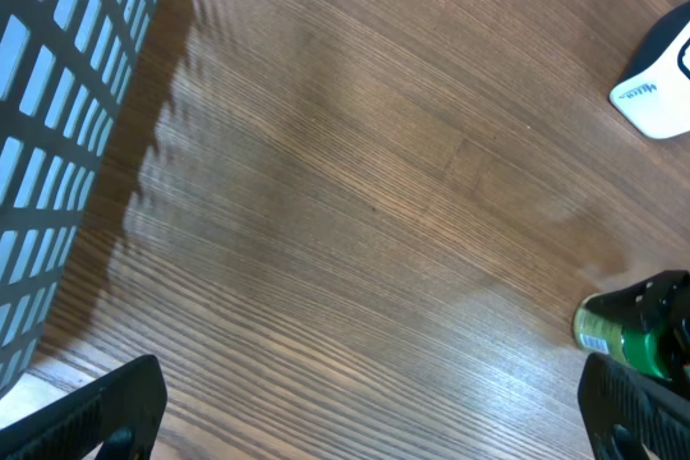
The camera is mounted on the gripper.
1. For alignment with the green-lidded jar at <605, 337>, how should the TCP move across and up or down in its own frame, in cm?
The in-plane displacement from the gripper axis to the green-lidded jar at <605, 337> amounts to 21.3 centimeters to the right and 18.3 centimeters down.
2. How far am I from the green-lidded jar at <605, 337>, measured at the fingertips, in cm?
36.0 centimeters.
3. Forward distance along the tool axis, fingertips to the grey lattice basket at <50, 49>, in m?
Still 0.101 meters.
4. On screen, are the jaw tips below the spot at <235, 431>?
No.
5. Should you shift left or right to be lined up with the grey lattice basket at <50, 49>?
Left!
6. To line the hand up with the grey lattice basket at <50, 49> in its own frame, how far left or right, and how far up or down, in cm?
Move 12.3 centimeters to the left and 6.6 centimeters up.
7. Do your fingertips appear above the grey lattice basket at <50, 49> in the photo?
No.
